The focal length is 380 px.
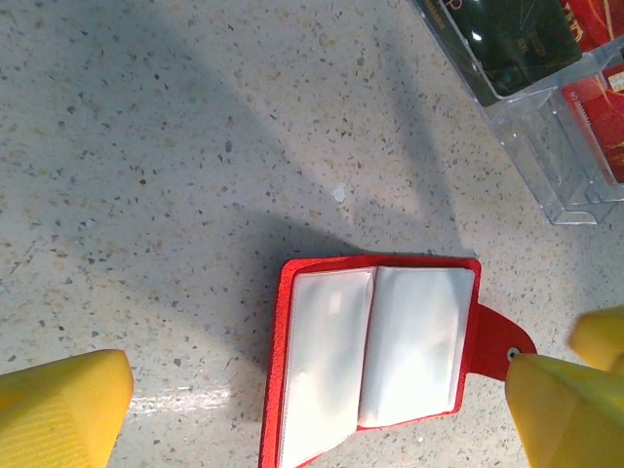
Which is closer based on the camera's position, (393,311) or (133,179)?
(133,179)

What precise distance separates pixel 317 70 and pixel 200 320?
13.7 centimetres

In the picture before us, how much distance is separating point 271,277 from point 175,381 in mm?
68

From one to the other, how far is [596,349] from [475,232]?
111 millimetres

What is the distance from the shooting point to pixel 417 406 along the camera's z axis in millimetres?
236

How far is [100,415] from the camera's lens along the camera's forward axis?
0.08 m

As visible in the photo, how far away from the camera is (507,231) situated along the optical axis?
0.859 feet

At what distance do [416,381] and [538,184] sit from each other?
0.16 m

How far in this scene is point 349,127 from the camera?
0.20 m

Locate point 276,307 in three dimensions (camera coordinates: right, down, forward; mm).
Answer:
(-16, 33, 169)

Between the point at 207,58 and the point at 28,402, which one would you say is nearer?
the point at 28,402

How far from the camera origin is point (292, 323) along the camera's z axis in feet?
0.57

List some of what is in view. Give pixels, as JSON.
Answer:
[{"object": "clear plastic tray", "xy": [561, 166]}]

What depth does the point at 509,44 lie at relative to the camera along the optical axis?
0.675 ft

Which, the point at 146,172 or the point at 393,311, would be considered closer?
the point at 146,172

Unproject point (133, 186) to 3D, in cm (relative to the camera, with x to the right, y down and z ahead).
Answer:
(-7.8, -2.0, 16.4)

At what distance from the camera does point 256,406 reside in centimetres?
20.0

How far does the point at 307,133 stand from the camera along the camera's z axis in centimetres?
19.4
